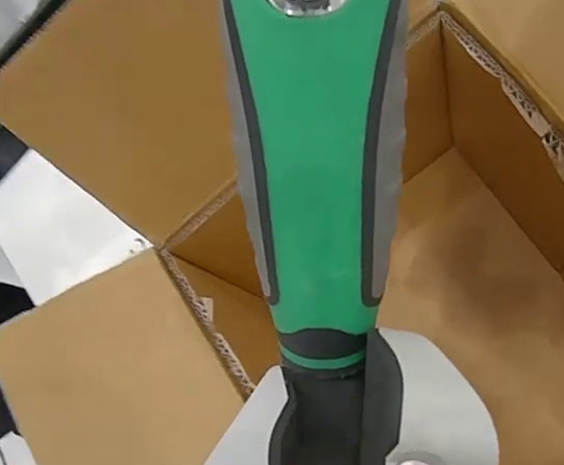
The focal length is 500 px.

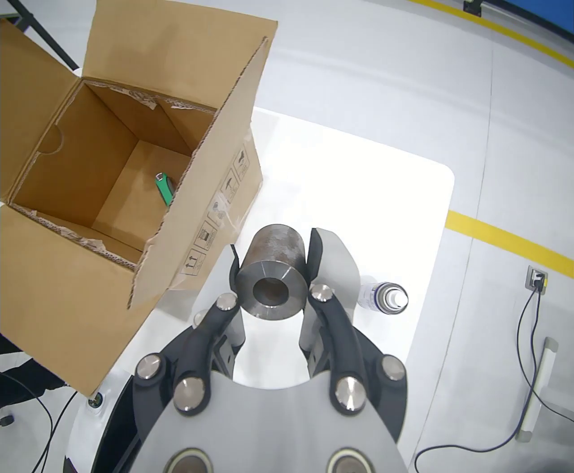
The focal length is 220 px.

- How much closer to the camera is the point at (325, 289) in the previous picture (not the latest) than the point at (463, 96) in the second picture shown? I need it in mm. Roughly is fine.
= 1074
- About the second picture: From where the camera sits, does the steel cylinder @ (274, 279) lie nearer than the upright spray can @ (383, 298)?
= Yes
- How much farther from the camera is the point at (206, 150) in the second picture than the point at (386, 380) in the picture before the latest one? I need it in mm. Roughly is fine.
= 73
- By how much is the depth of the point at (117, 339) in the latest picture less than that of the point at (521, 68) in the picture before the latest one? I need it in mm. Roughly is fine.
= 70
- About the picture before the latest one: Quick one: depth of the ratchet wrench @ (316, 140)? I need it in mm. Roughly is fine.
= 88
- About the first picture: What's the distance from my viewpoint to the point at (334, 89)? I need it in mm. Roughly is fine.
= 84
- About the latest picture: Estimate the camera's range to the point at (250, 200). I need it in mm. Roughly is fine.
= 411
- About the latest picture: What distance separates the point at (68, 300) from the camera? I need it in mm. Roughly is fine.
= 232
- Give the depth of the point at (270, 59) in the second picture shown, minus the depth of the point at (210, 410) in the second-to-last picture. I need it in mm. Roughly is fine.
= 1036
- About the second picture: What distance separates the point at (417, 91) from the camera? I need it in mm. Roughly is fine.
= 1202
